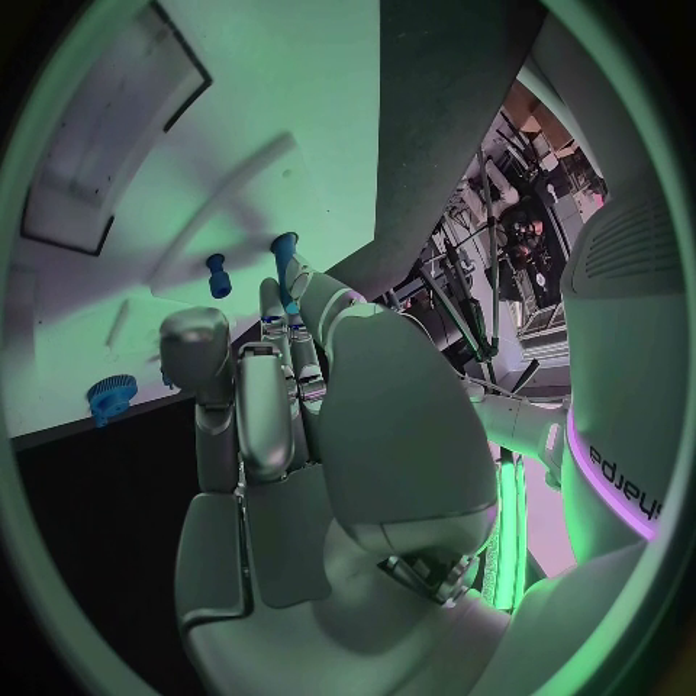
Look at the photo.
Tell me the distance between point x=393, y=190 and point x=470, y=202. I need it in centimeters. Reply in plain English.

Measured in 3D, the distance from point x=393, y=190 to point x=470, y=202 is 245.4 centimeters.

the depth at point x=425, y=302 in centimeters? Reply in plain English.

Seen from the camera, point x=425, y=302 lies at a depth of 136.3 centimeters.

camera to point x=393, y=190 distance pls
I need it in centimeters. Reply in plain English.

In camera coordinates, point x=393, y=190 has a depth of 16.0 centimeters.

